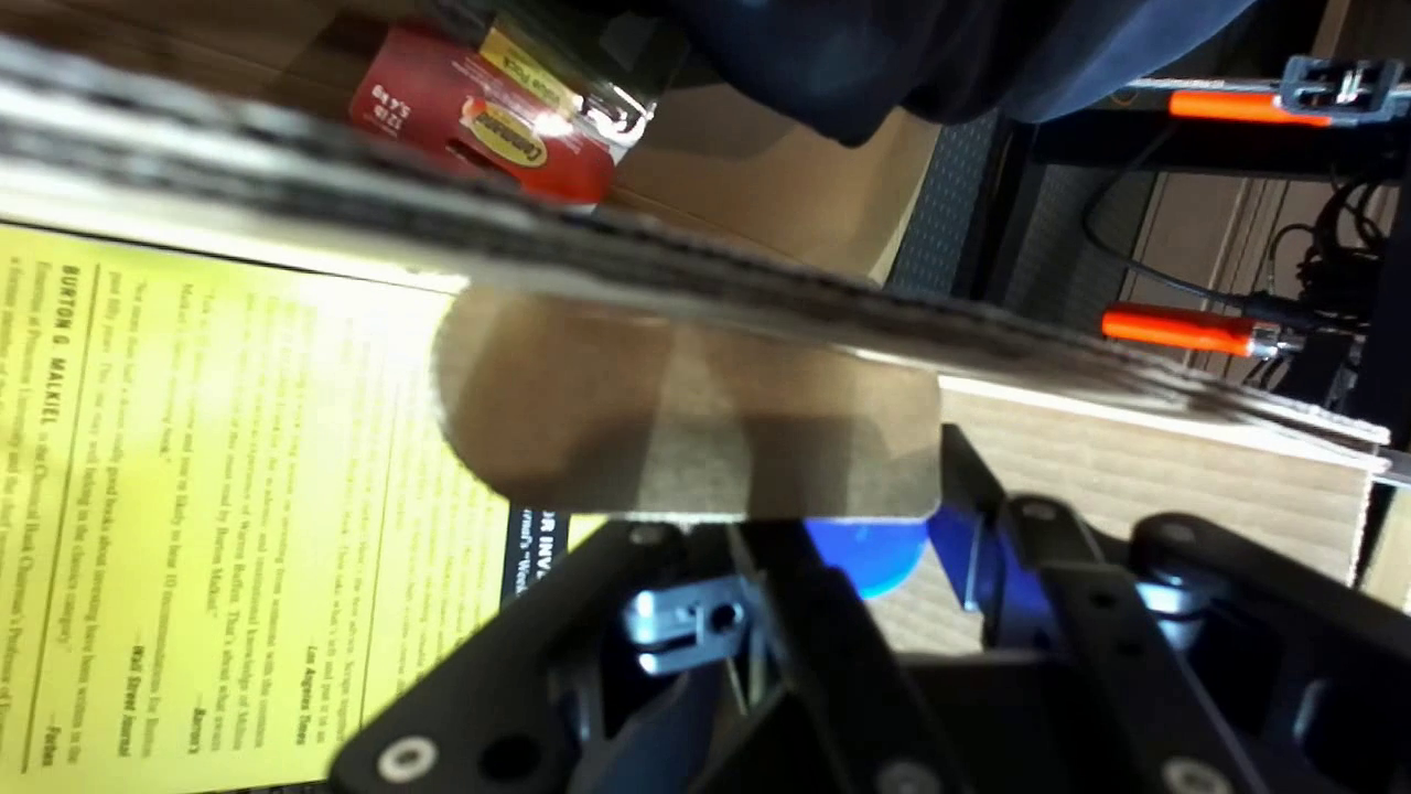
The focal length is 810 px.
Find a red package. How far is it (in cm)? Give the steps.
Position in the image: (438, 100)
Edges: (370, 67), (611, 177)
Span in the image = sqrt((611 - 370)^2 + (177 - 67)^2) = 265 px
Physical span: about 9.8 cm
Depth = focal length * physical span / span in the image = 810 * 9.8 / 265 = 30.0 cm
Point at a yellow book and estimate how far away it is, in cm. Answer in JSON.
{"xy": [261, 549], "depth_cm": 22.0}
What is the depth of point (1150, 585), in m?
0.117
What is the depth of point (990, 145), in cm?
133.5
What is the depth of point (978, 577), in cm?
13.7
